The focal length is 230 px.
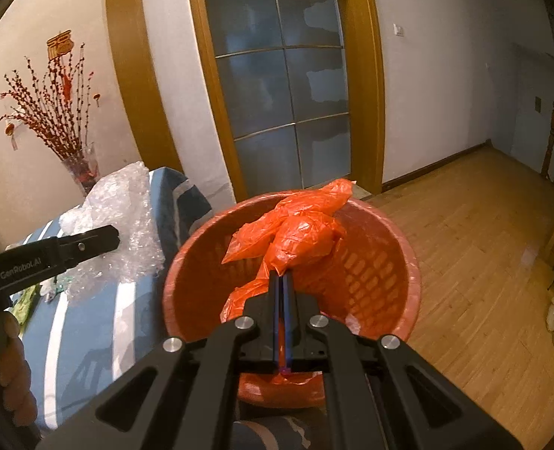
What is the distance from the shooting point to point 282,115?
1322mm

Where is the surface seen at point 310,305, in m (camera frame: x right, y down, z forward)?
(0.014, 0.033, 0.090)

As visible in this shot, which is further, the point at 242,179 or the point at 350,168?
the point at 350,168

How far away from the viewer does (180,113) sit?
32.80 inches

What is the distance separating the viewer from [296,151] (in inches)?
58.83

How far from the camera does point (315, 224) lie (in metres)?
0.12

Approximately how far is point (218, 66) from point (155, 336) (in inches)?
51.13

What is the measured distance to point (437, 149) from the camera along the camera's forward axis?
168.6 cm

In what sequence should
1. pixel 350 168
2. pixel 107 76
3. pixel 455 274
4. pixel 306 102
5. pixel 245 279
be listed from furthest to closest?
1. pixel 350 168
2. pixel 306 102
3. pixel 455 274
4. pixel 107 76
5. pixel 245 279

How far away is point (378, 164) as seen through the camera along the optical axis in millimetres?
1446

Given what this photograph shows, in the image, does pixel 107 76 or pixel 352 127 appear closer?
pixel 107 76

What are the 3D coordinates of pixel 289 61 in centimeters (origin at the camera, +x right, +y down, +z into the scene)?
(7.4, -98.4, 113.6)

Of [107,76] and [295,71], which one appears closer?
[107,76]

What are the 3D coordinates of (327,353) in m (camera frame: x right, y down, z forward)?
(0.016, 0.041, 0.063)

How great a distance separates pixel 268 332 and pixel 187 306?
0.20m

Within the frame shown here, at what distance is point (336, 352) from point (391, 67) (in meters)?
1.63

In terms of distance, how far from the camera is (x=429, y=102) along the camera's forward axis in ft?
4.46

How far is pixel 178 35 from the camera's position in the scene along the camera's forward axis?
631 millimetres

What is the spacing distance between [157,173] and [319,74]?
1.26 metres

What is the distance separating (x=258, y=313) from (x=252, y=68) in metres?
1.37

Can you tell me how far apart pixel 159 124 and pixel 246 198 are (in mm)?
567

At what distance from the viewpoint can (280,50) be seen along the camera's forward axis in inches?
42.26

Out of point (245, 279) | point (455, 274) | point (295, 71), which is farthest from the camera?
point (295, 71)
